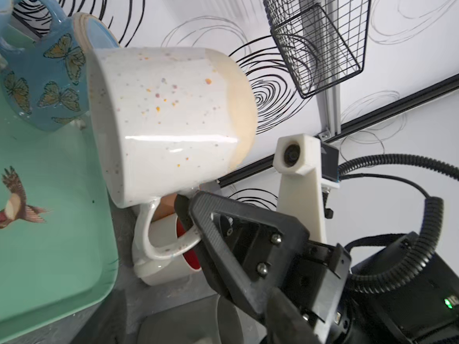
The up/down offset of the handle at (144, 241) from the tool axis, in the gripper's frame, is 2.9 cm down.
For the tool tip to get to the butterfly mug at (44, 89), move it 15.7 cm to the left, 1.6 cm up and 21.6 cm forward.
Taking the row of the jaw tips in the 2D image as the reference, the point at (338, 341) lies below it.
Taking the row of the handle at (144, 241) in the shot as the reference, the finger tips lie below it.
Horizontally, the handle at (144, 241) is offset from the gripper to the left.
